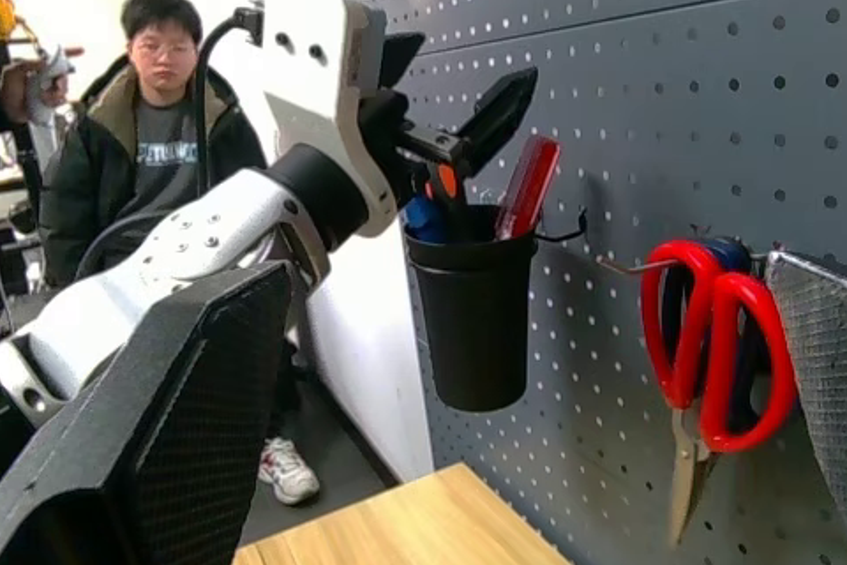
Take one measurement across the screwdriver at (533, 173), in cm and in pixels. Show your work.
Physical size ≈ 6.5 cm
Edge pixels: (509, 240), (547, 137)
Size in pixels = √((547 − 509)² + (240 − 137)²) = 110 px
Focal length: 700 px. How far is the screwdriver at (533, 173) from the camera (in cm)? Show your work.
Distance from the camera = focal length × physical size / size in pixels = 700 × 6.5 / 110 = 41.4 cm
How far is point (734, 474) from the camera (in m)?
0.37
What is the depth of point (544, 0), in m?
0.42
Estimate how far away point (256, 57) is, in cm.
30.9
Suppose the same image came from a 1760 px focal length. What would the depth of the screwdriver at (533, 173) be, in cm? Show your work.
Distance from the camera = focal length × physical size / size in pixels = 1760 × 6.5 / 110 = 104.0 cm
